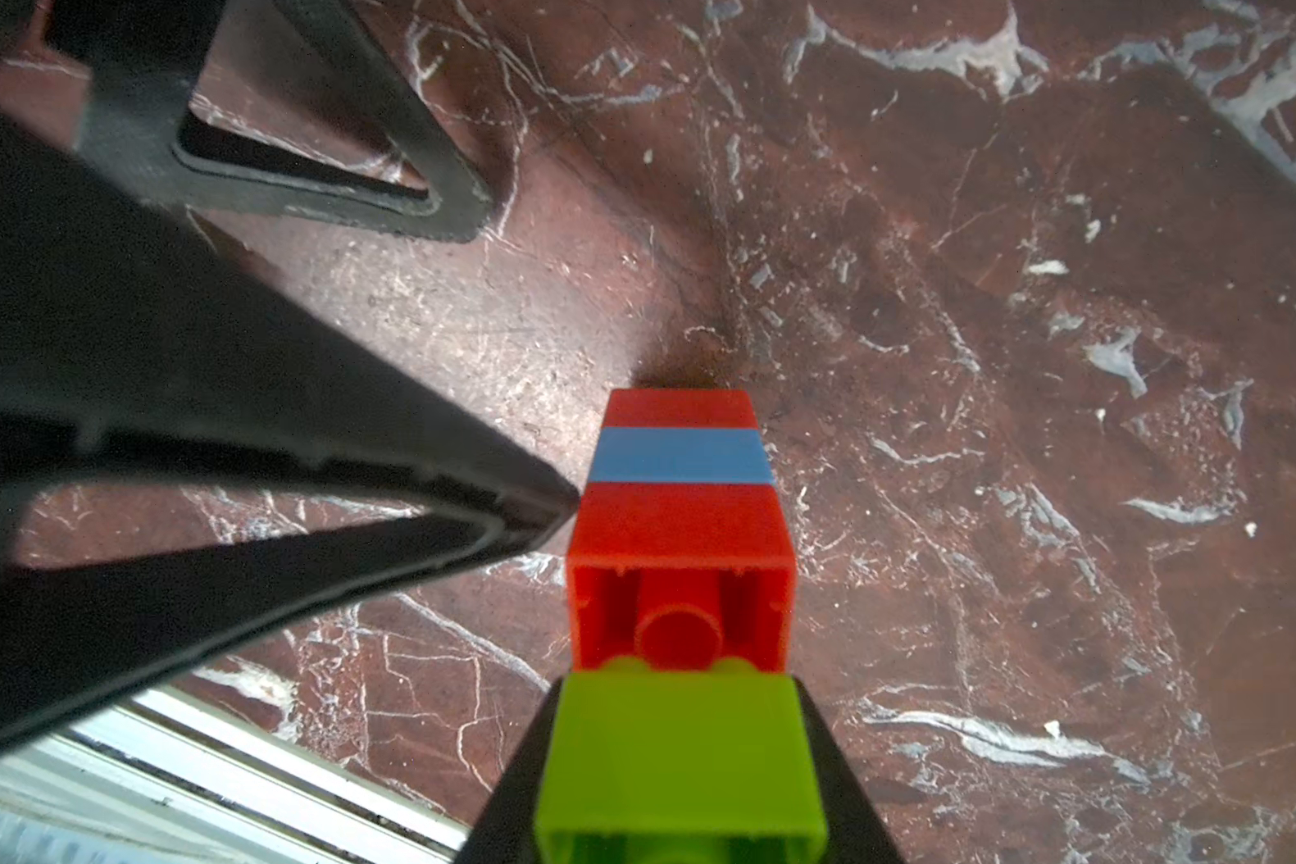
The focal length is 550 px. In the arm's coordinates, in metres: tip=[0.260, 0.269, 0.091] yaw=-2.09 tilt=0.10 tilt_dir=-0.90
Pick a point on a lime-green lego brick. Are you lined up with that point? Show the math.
Lime-green lego brick: pixel (678, 795)
Spot straight below the gripper: (667, 446)
Error right in the picture: about -0.001 m
Error up in the picture: about 0.019 m (as if seen from straight overhead; perspective puts the point's pixel below the landing spot)
Picture right, in the arm's axes = (cos(yaw), sin(yaw)) = (cos(-2.09), sin(-2.09)) = (-0.496, -0.868)
Picture up, in the arm's axes = (-sin(yaw), cos(yaw)) = (0.868, -0.496)
Move = error right * picture right + error up * picture up = -0.001 * (-0.496, -0.868) + 0.019 * (0.868, -0.496) = (0.017, -0.009) m
Target = tip + move = (0.260, 0.269) + (0.017, -0.009) = (0.277, 0.260) m
Length of the move = sqrt(0.017^2 + (-0.009)^2) = 0.019 m
Lined up (within 0.02 m)? 0.019 < 0.02, so yes
